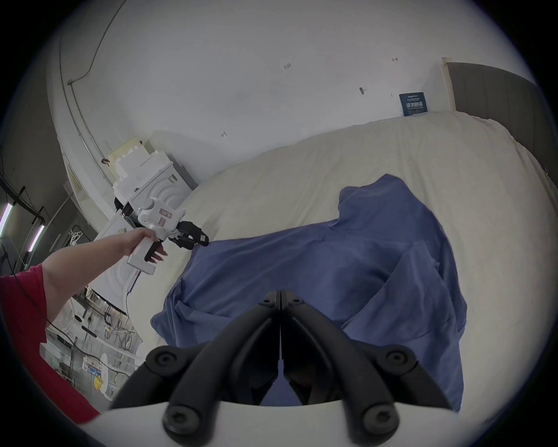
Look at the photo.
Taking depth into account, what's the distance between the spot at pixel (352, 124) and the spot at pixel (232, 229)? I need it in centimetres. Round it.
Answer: roughly 91 centimeters
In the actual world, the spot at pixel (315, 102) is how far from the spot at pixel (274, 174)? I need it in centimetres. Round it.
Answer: Best guess: 57 centimeters.
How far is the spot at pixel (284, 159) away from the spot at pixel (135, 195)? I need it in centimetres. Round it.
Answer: Around 115 centimeters, point to point.
